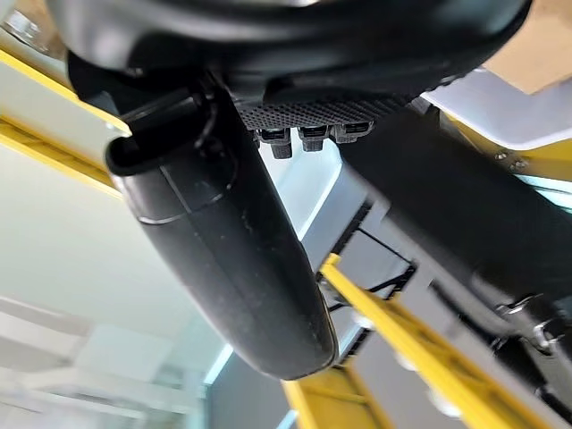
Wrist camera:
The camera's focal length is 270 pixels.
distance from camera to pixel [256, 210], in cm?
Around 6.7 centimeters.

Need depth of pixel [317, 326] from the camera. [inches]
Around 3.6 inches.

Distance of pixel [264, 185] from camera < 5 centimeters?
No.

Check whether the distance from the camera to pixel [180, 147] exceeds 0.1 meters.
No.

